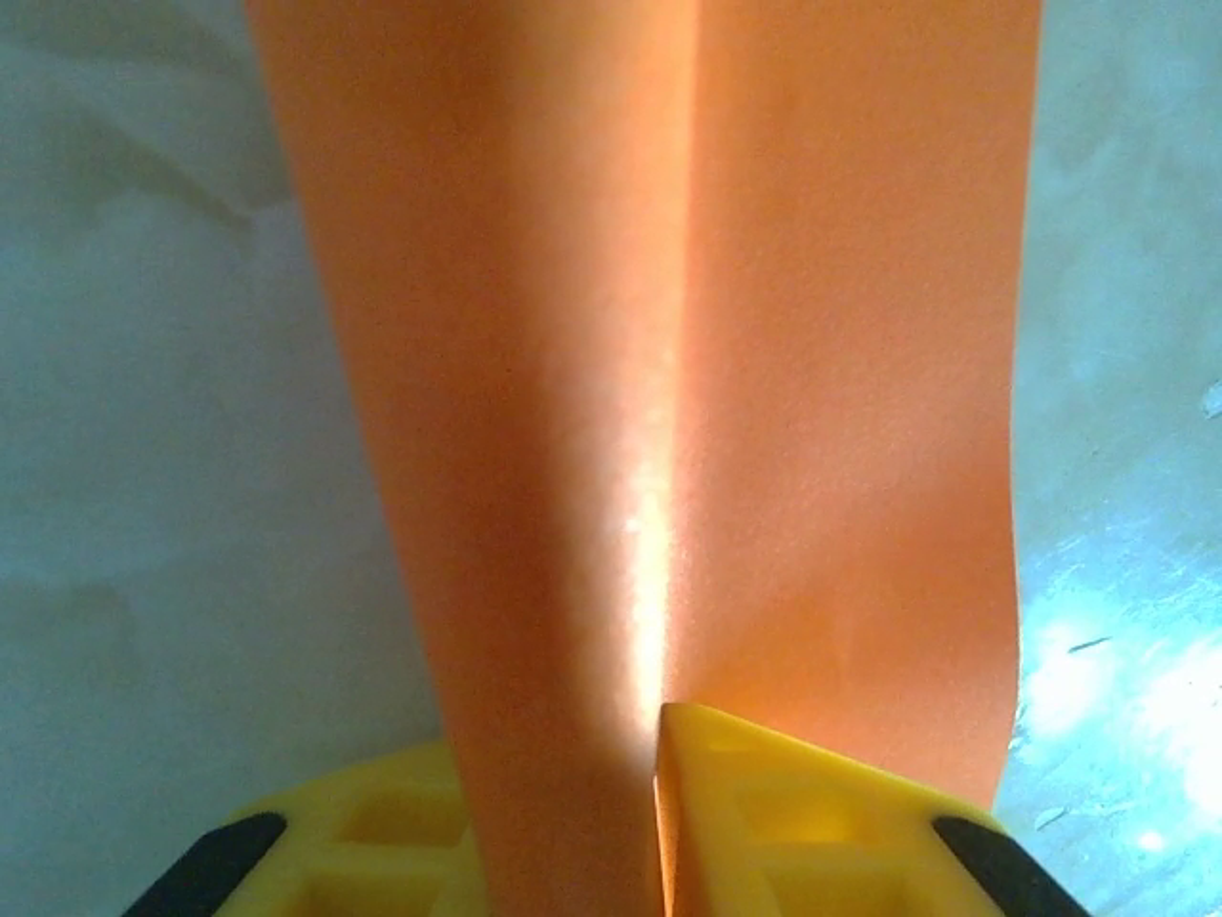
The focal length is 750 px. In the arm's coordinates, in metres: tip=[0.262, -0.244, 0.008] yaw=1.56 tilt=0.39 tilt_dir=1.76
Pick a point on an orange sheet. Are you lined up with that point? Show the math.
Orange sheet: at (669, 266)
Spot straight below the gripper: (604, 739)
Gap right in the image ~ 0.005 m
Gap up in the image ~ 0.057 m
Image right, in the arm's axes = (cos(yaw), sin(yaw)) = (cos(1.56), sin(1.56)) = (0.011, 1.000)
Image up, in the arm's axes = (-sin(yaw), cos(yaw)) = (-1.000, 0.011)
Move = gap right * image right + gap up * image up = 0.005 * (0.011, 1.000) + 0.057 * (-1.000, 0.011) = (-0.057, 0.006) m
Goal = tip + move = (0.262, -0.244) + (-0.057, 0.006) = (0.205, -0.238) m
Distance to move = sqrt((-0.057)**2 + 0.006**2) = 0.057 m
Lined up (within 0.02 m)? 0.057 >= 0.02, so no
